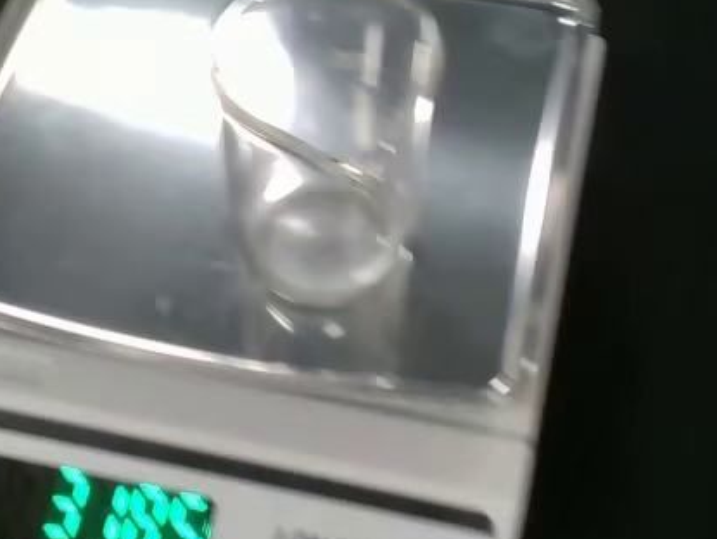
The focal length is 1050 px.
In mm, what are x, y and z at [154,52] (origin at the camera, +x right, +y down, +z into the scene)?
(-67, -72, 349)

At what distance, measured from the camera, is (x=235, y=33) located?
34.0 cm

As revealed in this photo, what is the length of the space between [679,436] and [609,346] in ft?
0.126

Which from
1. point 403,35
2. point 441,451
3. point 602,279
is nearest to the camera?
point 441,451

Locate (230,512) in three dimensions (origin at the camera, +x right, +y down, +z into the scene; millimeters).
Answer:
(-36, 68, 293)

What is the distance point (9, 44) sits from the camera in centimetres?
34.9

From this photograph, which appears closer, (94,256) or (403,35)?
(94,256)

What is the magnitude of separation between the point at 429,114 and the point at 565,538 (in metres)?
0.142

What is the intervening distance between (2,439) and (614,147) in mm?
252

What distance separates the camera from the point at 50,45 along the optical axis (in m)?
0.348

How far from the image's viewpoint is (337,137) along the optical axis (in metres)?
0.328

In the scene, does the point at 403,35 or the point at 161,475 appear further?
the point at 403,35

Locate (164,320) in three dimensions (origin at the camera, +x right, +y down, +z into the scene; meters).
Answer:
(-0.055, 0.014, 0.295)

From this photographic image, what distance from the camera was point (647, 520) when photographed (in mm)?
340

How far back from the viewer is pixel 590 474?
34.7cm

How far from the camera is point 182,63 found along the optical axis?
1.138 feet

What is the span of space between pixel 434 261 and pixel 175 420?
0.088 metres

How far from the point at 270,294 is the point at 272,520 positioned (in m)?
0.064

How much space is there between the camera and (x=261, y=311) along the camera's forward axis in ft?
0.979

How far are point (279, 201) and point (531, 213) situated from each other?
0.076 metres

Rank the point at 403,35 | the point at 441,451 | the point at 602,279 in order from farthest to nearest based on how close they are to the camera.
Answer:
1. the point at 602,279
2. the point at 403,35
3. the point at 441,451

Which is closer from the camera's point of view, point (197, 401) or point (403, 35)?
point (197, 401)

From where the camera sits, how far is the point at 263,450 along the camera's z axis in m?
0.293
